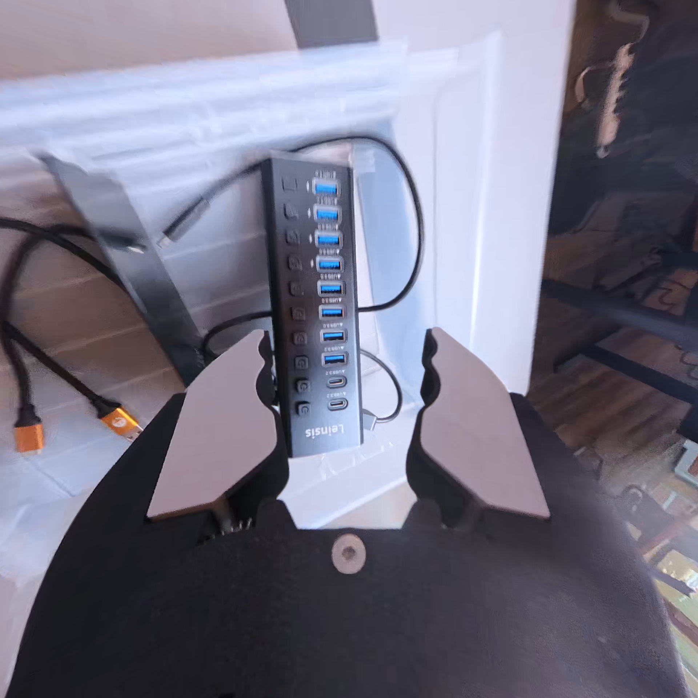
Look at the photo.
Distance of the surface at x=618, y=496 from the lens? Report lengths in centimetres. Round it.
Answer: approximately 257 centimetres
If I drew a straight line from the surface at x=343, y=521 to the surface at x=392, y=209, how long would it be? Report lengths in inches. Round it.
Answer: approximately 16 inches
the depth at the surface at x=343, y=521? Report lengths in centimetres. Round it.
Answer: approximately 43 centimetres
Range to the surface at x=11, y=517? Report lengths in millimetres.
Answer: approximately 176 millimetres
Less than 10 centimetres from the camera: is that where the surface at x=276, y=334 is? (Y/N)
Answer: N
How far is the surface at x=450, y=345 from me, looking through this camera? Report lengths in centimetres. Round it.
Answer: approximately 11 centimetres
